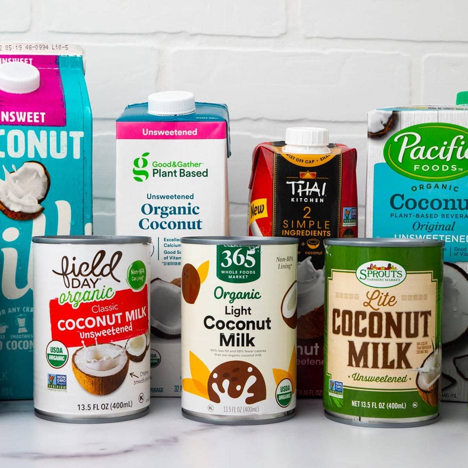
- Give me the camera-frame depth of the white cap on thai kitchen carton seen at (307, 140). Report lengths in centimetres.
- about 68.8 cm
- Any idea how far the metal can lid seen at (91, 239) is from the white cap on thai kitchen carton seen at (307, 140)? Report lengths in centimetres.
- about 16.5 cm
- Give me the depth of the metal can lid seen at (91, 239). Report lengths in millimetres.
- about 632 mm
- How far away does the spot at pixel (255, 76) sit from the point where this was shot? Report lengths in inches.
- about 32.3 in
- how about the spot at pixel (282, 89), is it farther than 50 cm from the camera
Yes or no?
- yes
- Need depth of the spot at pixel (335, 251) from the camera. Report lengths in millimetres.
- about 625 mm
